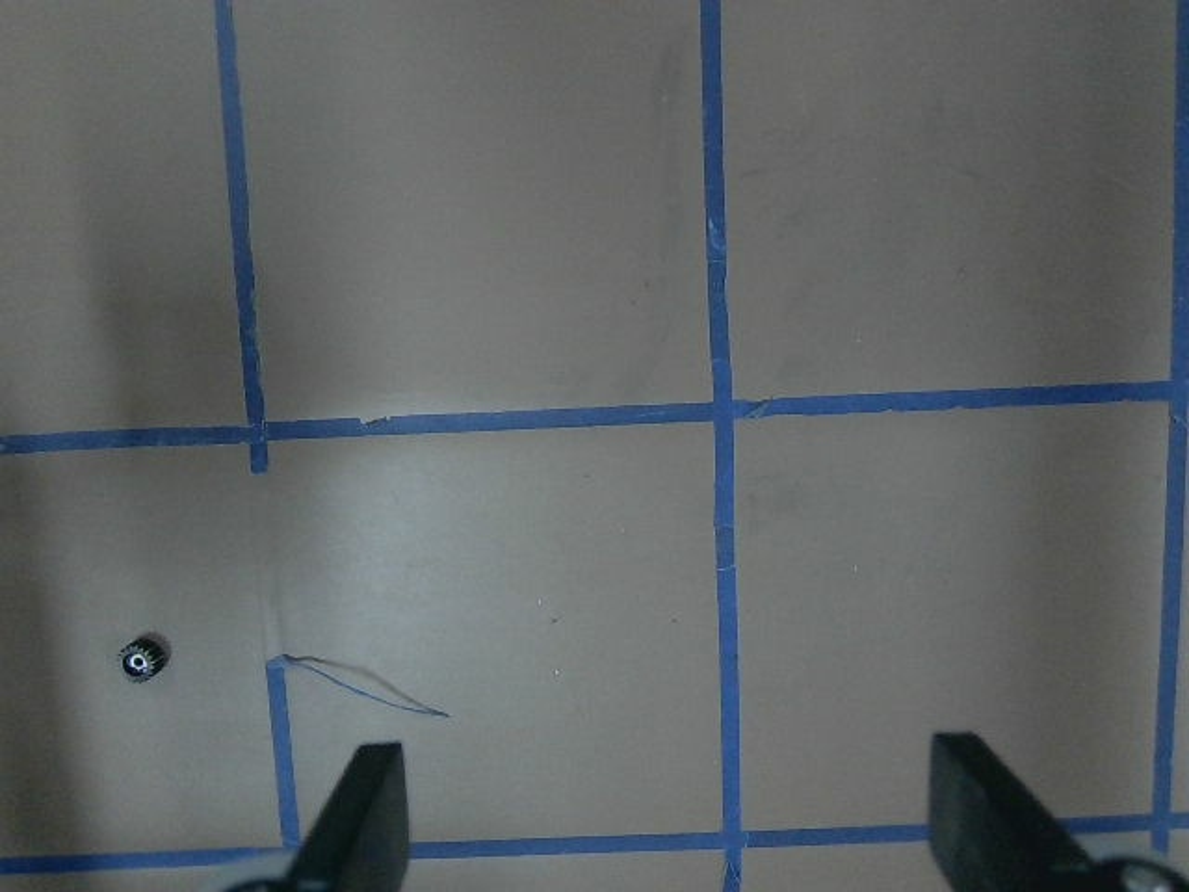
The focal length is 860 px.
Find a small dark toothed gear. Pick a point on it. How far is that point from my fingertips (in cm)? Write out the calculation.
Where the fingertips would meet: pixel (661, 757), depth ≈ 16.0 cm
Small dark toothed gear: pixel (142, 658), depth ≈ 46.6 cm
Ahead = object depth - fingertip depth = 46.6 - 16.0 = 30.6 cm
Right of the fingertips ≈ -25.8 cm
Down from the fingertips ≈ 5.7 cm
Straight-line distance = sqrt(ahead^2 + right^2 + down^2) = sqrt(30.6^2 + (-25.8)^2 + 5.7^2) = 40.4 cm
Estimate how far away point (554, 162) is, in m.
0.437
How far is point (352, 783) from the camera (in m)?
0.130
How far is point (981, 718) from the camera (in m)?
0.472
